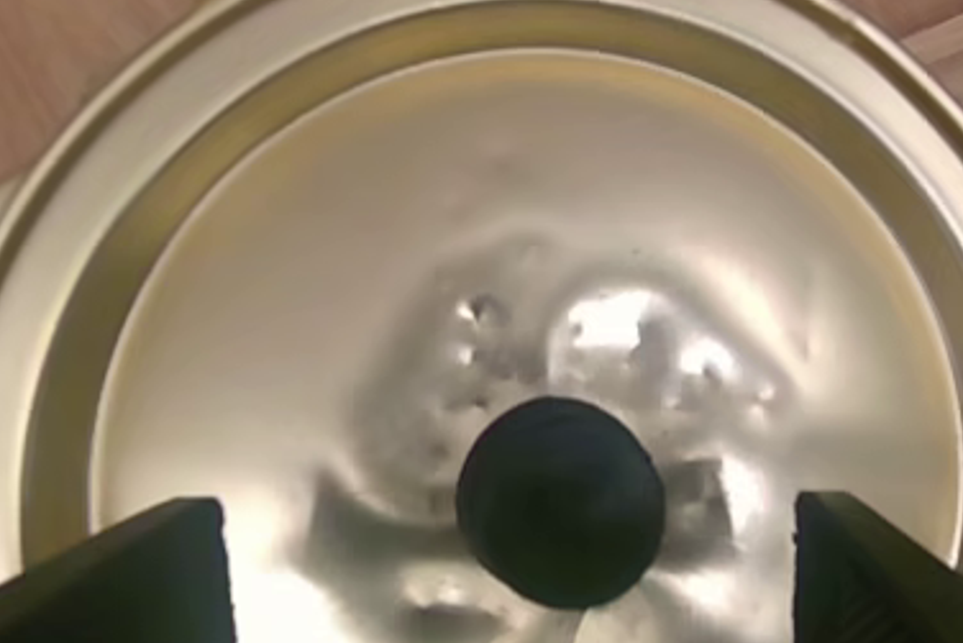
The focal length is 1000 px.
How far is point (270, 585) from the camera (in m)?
0.14
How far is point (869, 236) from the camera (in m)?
0.16
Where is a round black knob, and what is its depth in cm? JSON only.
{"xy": [562, 505], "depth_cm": 13.6}
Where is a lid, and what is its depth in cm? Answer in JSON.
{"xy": [459, 170], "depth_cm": 15.2}
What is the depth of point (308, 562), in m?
0.14
